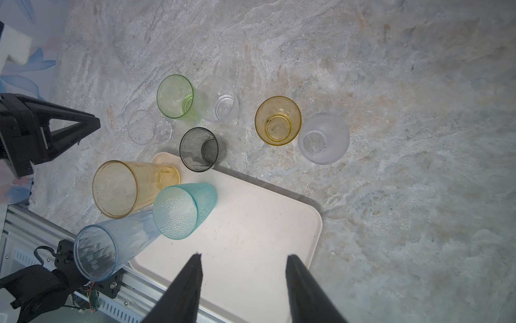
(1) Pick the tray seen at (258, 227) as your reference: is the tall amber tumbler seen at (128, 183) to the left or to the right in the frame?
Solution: Left
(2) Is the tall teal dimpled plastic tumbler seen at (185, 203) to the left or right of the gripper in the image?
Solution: Left
